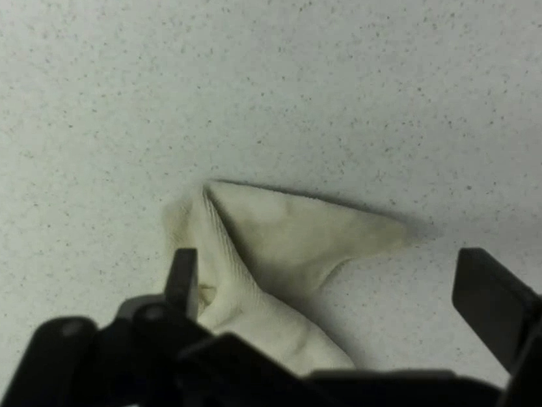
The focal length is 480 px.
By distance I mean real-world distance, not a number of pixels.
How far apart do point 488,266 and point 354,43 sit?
0.179m

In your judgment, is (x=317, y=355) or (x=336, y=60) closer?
(x=336, y=60)

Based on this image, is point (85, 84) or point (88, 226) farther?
point (88, 226)

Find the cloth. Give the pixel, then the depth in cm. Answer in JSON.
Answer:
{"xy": [262, 313], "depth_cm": 32.7}

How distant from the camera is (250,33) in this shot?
0.926 feet

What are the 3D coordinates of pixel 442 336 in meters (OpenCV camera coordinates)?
(0.131, 0.103, 0.381)

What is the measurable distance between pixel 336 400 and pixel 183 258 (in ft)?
0.254

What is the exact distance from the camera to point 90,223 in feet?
1.073

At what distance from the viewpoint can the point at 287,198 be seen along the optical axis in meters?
0.308

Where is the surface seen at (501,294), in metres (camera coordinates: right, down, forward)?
(0.064, 0.025, 0.138)

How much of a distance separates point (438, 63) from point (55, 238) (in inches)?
10.93

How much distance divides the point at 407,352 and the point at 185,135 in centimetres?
24.3

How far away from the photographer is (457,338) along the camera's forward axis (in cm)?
38.3

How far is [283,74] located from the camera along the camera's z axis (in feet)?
0.958

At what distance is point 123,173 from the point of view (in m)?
0.314

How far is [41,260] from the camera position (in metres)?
0.337

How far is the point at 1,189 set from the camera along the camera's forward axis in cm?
31.5

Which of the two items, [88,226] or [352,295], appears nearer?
[88,226]
